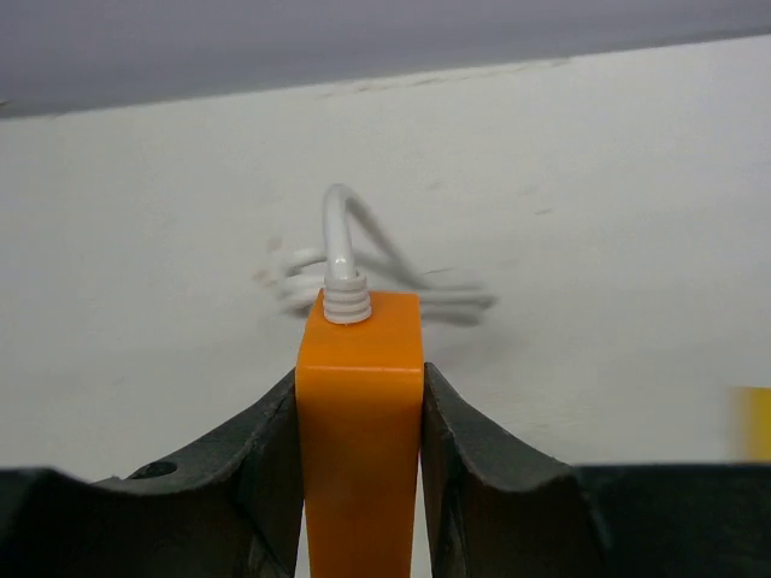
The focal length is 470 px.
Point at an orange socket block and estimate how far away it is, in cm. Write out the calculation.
Position in the image: (359, 372)
Endpoints: (300, 435), (419, 435)
Size in pixels = 419 − 300 = 119 px
True size ≈ 2.9 cm
Distance = focal length × true size / size in pixels = 470 × 2.9 / 119 = 11.5 cm
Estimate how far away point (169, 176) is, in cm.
45.9
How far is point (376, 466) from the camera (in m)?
0.118
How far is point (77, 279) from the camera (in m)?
0.410
